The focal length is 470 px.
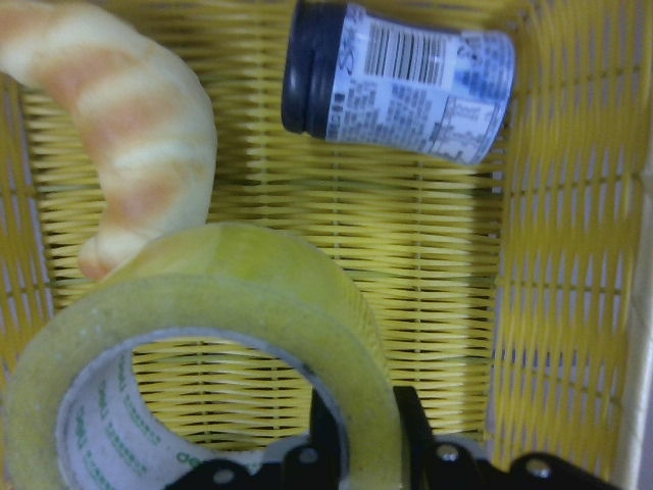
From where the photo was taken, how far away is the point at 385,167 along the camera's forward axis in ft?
0.70

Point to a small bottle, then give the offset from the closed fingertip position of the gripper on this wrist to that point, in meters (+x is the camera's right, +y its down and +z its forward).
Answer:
(398, 83), offset (0.012, -0.113, -0.001)

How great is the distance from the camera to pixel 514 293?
22.1 centimetres

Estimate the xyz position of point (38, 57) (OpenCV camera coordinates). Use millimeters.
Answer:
(-104, -68, 169)

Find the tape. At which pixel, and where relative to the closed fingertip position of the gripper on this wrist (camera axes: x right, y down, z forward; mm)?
(204, 306), offset (-41, -44, -50)

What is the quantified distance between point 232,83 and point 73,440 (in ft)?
0.48

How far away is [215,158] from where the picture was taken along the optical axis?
19.3cm

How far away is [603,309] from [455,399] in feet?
0.31

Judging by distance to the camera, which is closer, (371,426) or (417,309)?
(371,426)

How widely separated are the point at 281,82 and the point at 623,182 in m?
0.14

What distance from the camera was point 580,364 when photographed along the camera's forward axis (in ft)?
0.63

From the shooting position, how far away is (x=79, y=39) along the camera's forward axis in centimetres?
16.6

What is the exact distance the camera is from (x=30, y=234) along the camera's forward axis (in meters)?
0.21

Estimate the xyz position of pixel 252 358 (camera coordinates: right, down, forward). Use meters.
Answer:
(-0.037, 0.056, 0.235)

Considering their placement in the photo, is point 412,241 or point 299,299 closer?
point 299,299

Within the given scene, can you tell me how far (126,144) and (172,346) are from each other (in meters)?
0.11

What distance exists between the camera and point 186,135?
175 mm

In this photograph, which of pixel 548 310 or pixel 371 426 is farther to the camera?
pixel 548 310

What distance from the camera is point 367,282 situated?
0.745 feet
